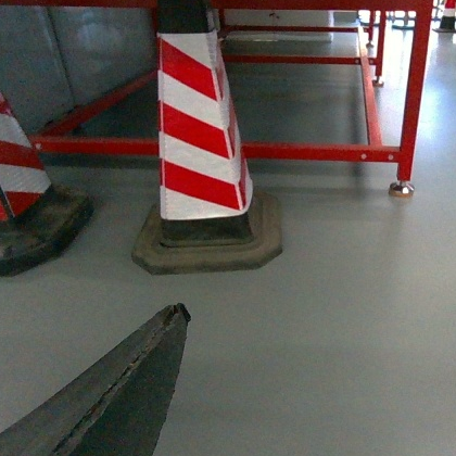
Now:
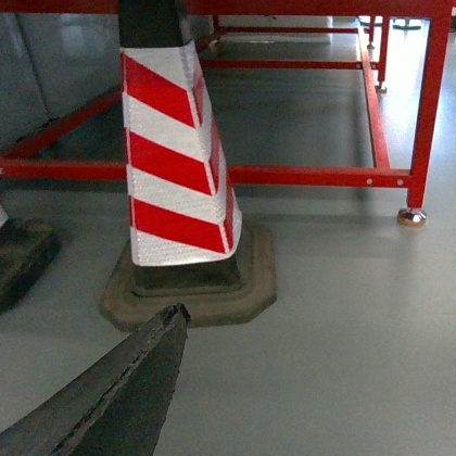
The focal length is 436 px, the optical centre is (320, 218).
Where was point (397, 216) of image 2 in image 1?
[389, 189]
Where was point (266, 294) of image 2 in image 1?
[273, 247]
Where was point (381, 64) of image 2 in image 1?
[378, 60]
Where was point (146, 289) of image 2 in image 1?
[172, 240]
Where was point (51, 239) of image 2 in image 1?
[87, 203]
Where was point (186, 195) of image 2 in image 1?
[208, 159]
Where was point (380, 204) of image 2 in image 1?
[374, 179]
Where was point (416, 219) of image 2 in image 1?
[405, 191]
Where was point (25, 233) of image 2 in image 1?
[65, 198]
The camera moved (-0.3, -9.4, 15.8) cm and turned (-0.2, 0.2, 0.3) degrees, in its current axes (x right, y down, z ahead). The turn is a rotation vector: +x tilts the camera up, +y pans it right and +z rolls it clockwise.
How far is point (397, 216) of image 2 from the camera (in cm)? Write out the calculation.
Match in image 1: (389, 189)
Lens distortion: small
Corrected for the turn = (389, 189) rotated by (0.2, -0.2, -0.3) degrees = (387, 187)
Shift in y = 187 - 216 = -29 px
Pixels from centre = 187 - 218 = -31 px
Depth = (focal length * move down - pixels from centre * move ahead) / shift = (436 * (-9.4) - (-31) * 15.8) / (-29) = (-4098.4 - (-489.8)) / (-29) = -3608.6 / (-29) = 124.4 cm
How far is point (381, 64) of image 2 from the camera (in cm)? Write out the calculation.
Match in image 1: (378, 60)
Lens distortion: small
Corrected for the turn = (378, 60) rotated by (0.2, -0.2, -0.3) degrees = (376, 58)
Shift in y = 58 - 64 = -6 px, too small to triangulate
Estimated depth: about 231.3 cm
